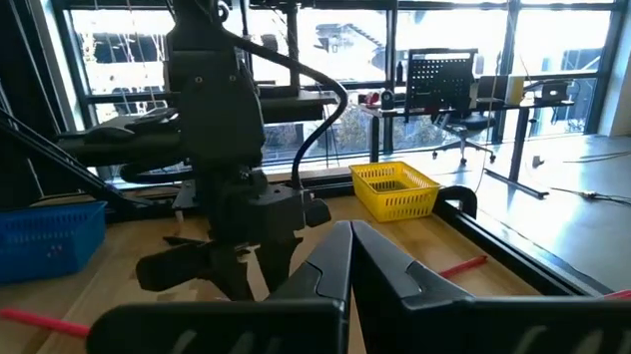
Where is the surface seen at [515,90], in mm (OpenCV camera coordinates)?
(1496, -649, 2366)

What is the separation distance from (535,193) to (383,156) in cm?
143.5

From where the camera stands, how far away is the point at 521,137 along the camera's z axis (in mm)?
2839

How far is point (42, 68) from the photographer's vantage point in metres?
2.597

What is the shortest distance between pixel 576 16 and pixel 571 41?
0.916 feet

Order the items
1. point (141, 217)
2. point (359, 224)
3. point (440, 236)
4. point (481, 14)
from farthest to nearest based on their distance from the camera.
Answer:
point (481, 14)
point (141, 217)
point (440, 236)
point (359, 224)

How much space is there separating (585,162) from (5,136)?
441.2 centimetres

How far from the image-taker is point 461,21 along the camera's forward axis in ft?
11.432

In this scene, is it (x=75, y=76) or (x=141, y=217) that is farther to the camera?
(x=75, y=76)

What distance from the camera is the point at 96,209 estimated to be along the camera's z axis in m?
0.485

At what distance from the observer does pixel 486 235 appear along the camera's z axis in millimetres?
424

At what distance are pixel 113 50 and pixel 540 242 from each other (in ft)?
12.496

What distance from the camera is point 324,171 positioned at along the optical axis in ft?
2.420

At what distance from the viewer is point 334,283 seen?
2.52 inches

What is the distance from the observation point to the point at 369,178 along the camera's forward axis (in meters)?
0.619

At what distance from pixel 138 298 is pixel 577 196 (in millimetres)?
3190

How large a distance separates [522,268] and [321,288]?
15.43 inches

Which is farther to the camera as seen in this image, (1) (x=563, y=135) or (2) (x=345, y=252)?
(1) (x=563, y=135)

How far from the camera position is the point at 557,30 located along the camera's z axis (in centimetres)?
382.6

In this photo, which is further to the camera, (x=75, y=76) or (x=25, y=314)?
(x=75, y=76)

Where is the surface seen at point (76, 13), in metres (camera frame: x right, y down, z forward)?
(-2.143, -1.467, 2.924)

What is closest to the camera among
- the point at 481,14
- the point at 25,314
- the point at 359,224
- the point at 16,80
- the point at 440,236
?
the point at 359,224

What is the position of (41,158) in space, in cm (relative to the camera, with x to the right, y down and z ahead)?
(-41.9, -2.9, 49.9)
